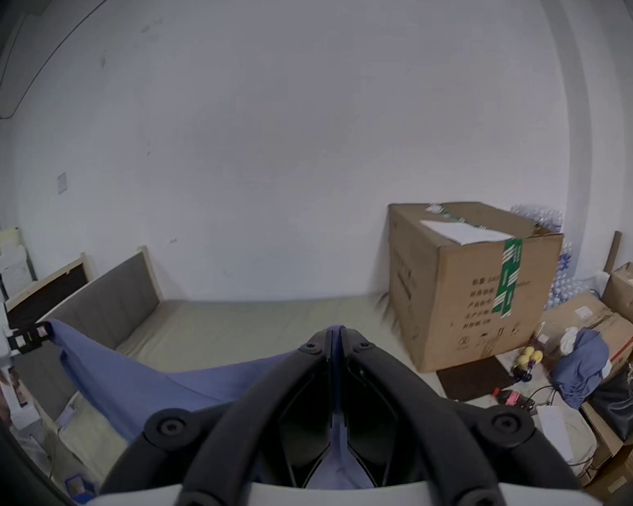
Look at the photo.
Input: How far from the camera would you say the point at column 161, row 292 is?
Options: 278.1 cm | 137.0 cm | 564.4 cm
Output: 137.0 cm
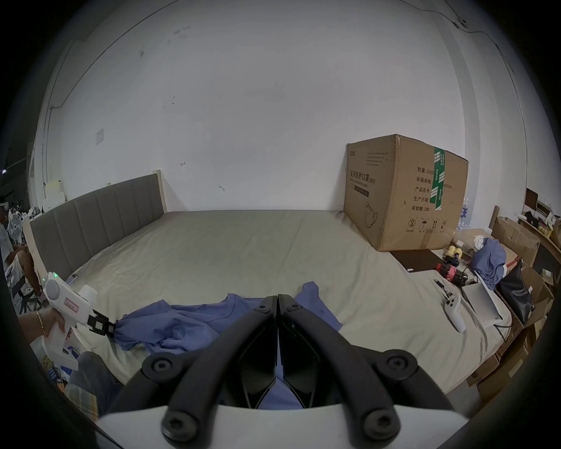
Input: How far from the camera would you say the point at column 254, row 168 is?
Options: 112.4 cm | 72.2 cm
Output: 112.4 cm
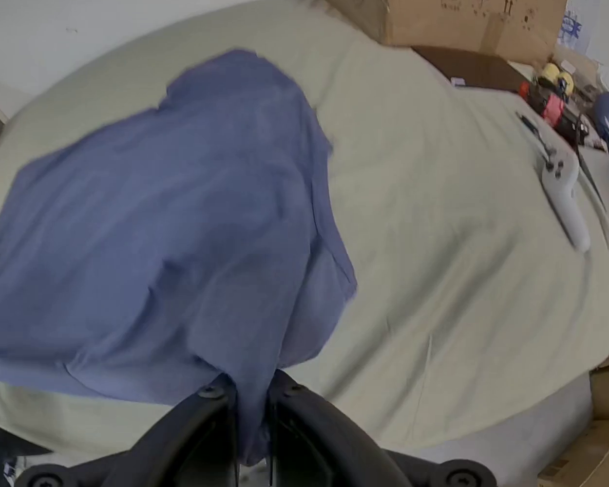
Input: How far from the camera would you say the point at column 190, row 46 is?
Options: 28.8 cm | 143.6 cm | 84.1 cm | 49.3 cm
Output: 49.3 cm
